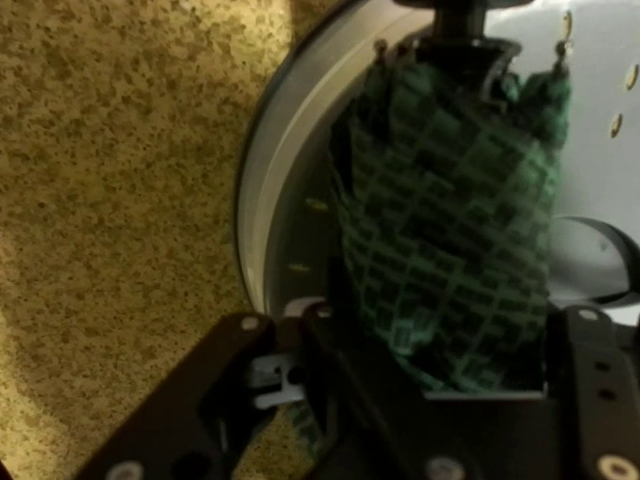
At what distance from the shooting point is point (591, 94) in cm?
14.9

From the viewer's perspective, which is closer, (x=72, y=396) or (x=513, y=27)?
(x=513, y=27)

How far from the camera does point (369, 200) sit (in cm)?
11.6

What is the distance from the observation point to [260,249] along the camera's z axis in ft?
0.601

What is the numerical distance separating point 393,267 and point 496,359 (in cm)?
3.3

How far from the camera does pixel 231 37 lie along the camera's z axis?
8.82 inches

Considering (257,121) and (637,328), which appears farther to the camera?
(257,121)

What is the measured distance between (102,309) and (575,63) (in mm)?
251

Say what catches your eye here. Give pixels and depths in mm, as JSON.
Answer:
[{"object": "upturned round grey dish", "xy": [617, 167], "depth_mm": 157}, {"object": "umbrella", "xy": [457, 201], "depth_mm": 109}]

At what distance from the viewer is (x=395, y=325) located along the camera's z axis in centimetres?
11.8

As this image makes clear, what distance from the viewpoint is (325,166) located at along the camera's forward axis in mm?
162

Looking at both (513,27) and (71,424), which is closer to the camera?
(513,27)

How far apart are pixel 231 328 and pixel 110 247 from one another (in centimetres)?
17.1

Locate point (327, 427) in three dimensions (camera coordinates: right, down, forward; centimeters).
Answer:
(0.2, 4.3, 11.3)

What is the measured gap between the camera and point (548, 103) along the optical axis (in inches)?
4.15

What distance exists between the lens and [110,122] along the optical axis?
238 millimetres

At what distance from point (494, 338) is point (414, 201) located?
0.038 metres

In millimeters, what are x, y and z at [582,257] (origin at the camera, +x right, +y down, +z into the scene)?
(93, 6, 172)
